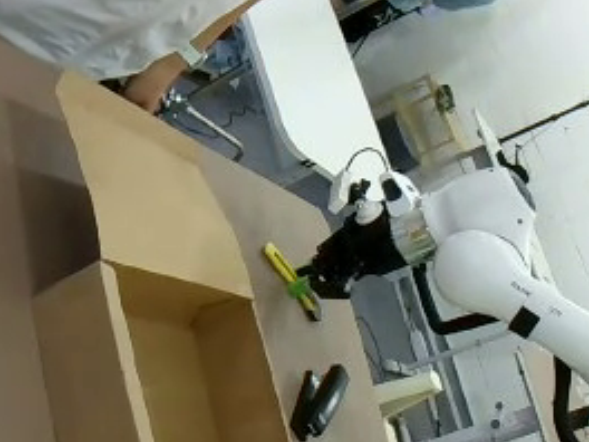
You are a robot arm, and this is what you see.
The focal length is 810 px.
Prompt: Does pixel (x=52, y=188) fall at a range of less than 500 mm from the camera?
Response: no

Prompt: Where in the image do you see the box, and how far from the camera (in mm)? If something is missing from the image, reply "N/A".
Response: (x=161, y=351), 806 mm

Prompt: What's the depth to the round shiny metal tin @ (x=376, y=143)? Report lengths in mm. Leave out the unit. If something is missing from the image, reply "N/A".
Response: N/A

